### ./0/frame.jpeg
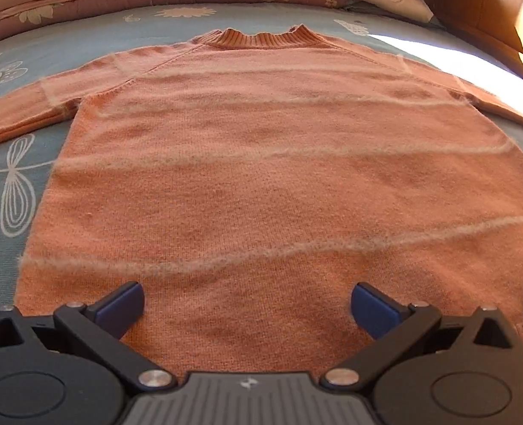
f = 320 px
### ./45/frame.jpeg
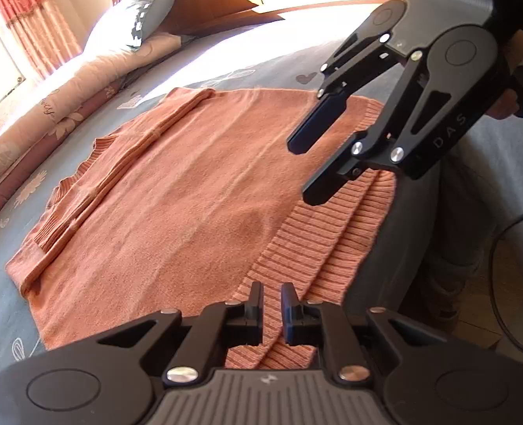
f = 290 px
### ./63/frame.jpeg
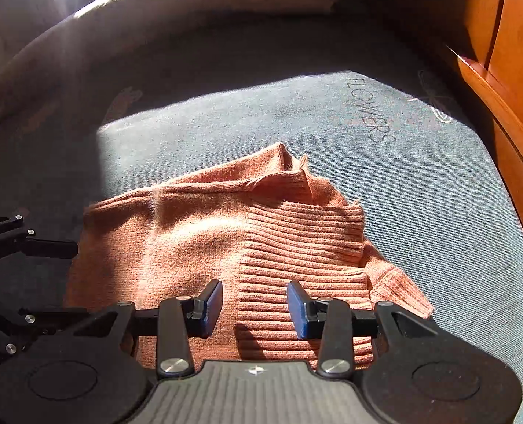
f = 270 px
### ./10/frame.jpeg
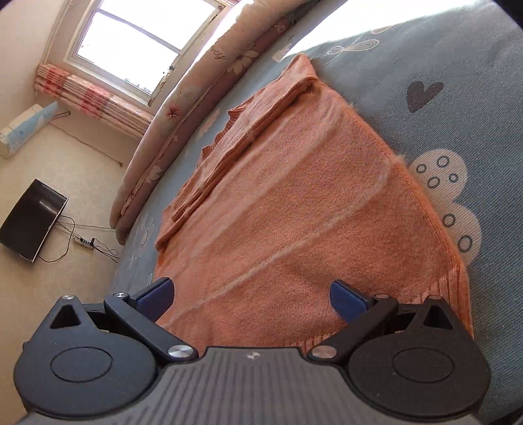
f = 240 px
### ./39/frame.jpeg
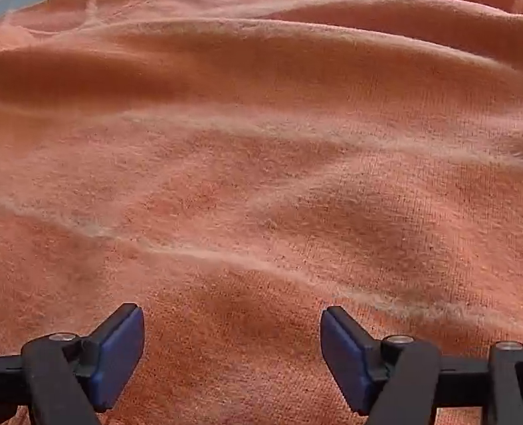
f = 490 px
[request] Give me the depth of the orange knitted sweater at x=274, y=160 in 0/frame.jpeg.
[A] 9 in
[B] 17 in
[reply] A
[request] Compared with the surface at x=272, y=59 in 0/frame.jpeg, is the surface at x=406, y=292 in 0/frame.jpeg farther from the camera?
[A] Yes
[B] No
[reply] B
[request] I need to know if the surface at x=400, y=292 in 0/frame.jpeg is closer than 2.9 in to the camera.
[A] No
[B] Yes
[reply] A
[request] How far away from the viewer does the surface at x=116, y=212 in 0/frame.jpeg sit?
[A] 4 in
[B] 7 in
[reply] B
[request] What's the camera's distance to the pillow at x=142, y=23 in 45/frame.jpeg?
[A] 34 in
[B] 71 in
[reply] A
